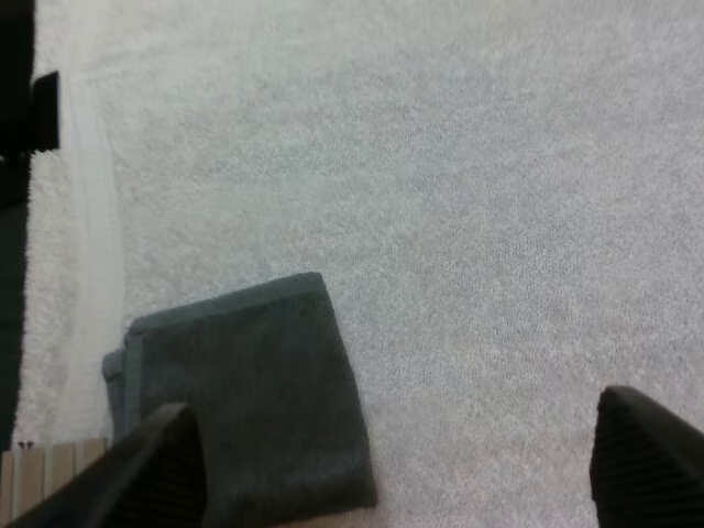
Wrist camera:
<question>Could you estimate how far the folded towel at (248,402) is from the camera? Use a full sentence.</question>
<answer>The camera's distance to the folded towel at (248,402) comes out to 0.406 meters.</answer>
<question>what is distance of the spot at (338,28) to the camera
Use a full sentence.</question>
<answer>From the lens, the spot at (338,28) is about 0.520 meters away.</answer>
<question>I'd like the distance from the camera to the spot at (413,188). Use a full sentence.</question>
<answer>The camera is separated from the spot at (413,188) by 0.466 meters.</answer>
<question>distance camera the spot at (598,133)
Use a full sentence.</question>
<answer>The camera sees the spot at (598,133) at a depth of 0.466 meters.</answer>
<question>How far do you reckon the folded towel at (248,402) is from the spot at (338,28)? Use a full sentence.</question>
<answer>distance from the folded towel at (248,402) to the spot at (338,28) is roughly 0.295 meters</answer>
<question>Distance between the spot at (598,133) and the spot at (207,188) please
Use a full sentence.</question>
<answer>Measured point to point, the spot at (598,133) and the spot at (207,188) are 0.278 meters apart.</answer>
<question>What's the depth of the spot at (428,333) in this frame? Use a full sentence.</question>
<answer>The distance from the camera to the spot at (428,333) is 0.429 meters.</answer>
